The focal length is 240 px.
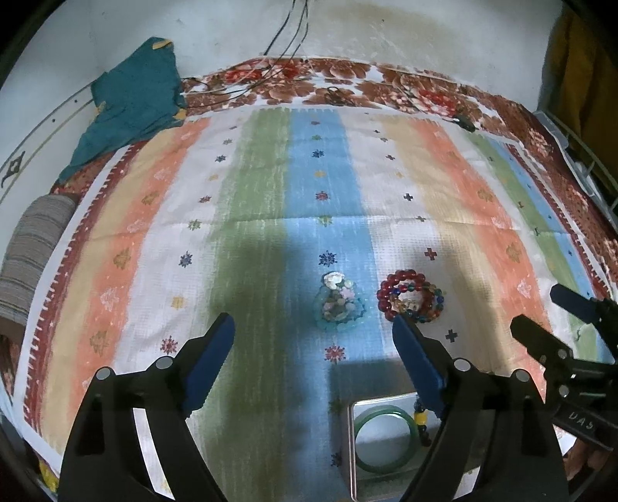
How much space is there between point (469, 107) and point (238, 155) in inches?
32.11

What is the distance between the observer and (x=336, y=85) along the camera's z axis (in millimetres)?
617

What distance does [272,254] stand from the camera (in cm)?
29.7

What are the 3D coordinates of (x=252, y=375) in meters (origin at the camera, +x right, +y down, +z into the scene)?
(-0.061, 0.122, 0.212)

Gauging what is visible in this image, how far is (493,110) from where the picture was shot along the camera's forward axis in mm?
607

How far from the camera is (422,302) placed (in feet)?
0.861

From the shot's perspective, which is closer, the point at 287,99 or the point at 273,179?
the point at 273,179

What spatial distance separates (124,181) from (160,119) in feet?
0.863

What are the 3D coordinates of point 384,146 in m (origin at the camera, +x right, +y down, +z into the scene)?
(0.149, -0.227, 0.445)

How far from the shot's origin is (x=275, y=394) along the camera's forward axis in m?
0.203

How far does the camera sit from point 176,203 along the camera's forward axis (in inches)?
13.53

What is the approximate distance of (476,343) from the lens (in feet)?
0.753

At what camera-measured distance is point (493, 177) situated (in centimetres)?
42.7

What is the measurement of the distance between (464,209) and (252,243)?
353 millimetres

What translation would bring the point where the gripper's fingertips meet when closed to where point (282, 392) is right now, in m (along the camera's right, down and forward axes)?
(-0.030, 0.101, 0.075)

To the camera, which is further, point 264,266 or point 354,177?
point 354,177

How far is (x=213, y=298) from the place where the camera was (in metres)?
0.259

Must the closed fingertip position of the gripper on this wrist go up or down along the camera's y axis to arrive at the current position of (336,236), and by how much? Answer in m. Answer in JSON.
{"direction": "up", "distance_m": 0.058}

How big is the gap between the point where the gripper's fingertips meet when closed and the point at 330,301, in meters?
0.137

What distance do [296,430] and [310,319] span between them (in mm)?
122

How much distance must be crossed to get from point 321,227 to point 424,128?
457 millimetres

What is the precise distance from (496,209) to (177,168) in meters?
0.642

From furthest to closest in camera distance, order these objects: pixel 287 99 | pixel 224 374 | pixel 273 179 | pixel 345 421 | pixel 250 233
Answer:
pixel 287 99 → pixel 273 179 → pixel 250 233 → pixel 224 374 → pixel 345 421

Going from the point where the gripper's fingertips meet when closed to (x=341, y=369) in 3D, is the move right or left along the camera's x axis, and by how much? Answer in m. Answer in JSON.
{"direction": "right", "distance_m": 0.029}

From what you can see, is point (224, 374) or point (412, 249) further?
point (412, 249)

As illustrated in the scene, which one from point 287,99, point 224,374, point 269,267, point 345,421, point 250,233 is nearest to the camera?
point 345,421

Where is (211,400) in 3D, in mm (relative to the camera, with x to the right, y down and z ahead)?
(-104, 148, 193)
